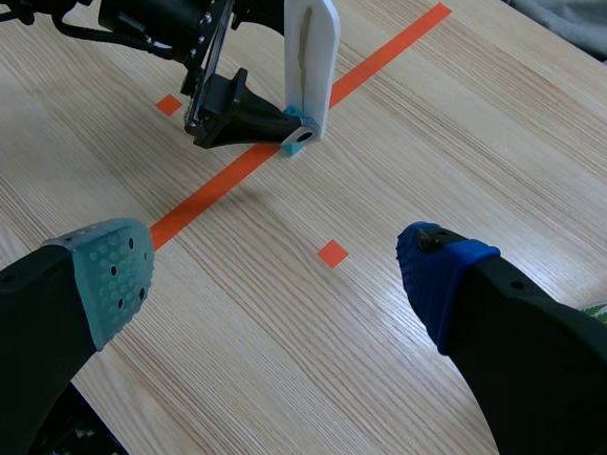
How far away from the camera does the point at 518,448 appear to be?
0.271 feet

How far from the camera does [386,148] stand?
39.5cm

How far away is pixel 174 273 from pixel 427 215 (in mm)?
224

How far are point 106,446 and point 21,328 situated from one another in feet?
0.848

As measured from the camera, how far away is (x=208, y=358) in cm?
31.0

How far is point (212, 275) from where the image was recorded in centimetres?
33.6

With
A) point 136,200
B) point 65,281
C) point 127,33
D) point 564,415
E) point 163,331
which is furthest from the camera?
point 136,200

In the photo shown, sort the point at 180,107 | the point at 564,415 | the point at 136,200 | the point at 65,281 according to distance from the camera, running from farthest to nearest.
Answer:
1. the point at 180,107
2. the point at 136,200
3. the point at 65,281
4. the point at 564,415

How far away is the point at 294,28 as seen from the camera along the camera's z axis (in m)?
0.287

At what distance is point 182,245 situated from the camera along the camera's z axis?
34.5 centimetres

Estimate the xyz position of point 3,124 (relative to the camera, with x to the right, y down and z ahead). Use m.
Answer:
(-0.280, -0.097, 0.384)

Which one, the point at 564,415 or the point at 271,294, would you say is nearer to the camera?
the point at 564,415

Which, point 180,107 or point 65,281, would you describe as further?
point 180,107

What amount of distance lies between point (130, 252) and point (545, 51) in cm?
52.0

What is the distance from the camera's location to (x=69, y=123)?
38.8 cm

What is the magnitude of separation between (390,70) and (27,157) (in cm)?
36.4

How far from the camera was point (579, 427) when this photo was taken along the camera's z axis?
0.219 ft

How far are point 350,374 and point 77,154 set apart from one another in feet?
1.008

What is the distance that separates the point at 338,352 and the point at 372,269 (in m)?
0.074

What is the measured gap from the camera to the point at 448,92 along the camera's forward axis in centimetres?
42.8

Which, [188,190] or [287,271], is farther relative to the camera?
[188,190]

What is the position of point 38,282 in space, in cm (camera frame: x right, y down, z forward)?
(-5.3, 1.1, 8.2)

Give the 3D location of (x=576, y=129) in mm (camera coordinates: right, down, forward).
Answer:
(285, -103, 417)
